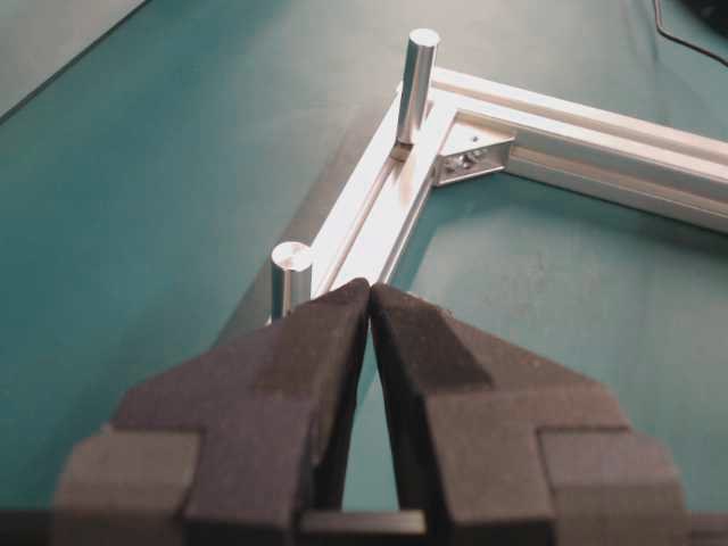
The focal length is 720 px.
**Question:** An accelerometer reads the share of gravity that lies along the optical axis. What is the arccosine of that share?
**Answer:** 43 degrees

